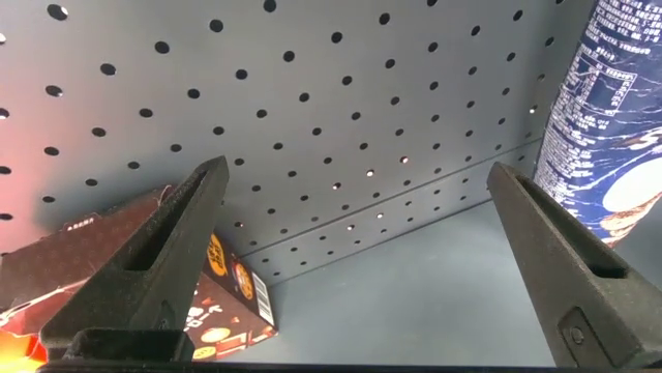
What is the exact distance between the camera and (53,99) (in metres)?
0.147

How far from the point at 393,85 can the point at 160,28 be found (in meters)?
0.123

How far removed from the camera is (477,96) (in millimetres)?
223

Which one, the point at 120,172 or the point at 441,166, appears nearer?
the point at 120,172

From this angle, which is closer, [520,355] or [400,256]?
[520,355]

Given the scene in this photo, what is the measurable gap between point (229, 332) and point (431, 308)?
0.152 m

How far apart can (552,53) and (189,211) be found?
237 millimetres

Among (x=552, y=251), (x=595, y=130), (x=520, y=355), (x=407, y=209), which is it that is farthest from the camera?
(x=407, y=209)

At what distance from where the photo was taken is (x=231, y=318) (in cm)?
22.7

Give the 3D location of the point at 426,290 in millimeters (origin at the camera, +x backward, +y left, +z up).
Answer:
(-274, -77, -79)

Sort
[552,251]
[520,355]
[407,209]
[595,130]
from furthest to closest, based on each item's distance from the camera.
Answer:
1. [407,209]
2. [520,355]
3. [595,130]
4. [552,251]

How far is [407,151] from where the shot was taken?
0.790 ft

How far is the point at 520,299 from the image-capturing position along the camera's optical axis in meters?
0.251

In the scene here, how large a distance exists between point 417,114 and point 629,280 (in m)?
0.158

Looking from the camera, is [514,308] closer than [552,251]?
No

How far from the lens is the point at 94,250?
16.9 cm

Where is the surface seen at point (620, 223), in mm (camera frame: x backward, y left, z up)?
(-216, -185, -20)

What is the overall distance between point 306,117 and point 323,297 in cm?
16.4

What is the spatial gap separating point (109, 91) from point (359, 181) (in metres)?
0.160

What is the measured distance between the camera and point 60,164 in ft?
0.554

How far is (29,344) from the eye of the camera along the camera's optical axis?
0.197 m

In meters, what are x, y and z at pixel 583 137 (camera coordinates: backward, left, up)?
(-0.176, -0.132, 0.029)

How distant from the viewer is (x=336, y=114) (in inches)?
7.94
